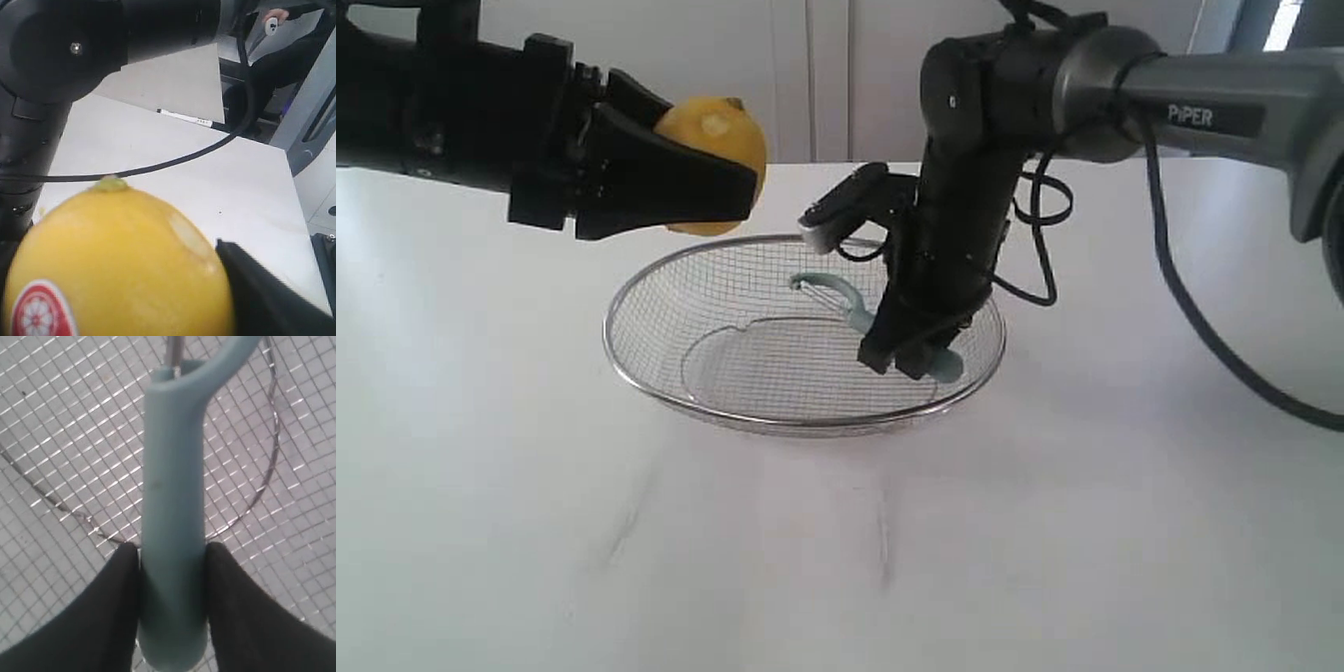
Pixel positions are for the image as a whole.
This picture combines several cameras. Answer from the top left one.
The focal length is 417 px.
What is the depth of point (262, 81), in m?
2.005
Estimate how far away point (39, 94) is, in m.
0.219
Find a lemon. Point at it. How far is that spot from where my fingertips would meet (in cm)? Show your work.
Where the fingertips would meet: pixel (119, 271), depth: about 12.0 cm
Lemon: pixel (122, 289), depth: about 8.0 cm
Forward = object depth - fingertip depth = 8.0 - 12.0 = -4.0 cm
Right of the fingertips: about 0.0 cm
Down from the fingertips: about -0.7 cm
Distance = sqrt(forward^2 + right^2 + down^2) = sqrt((-4.0)^2 + 0.0^2 + (-0.7)^2) = 4.1 cm
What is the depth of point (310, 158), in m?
1.213
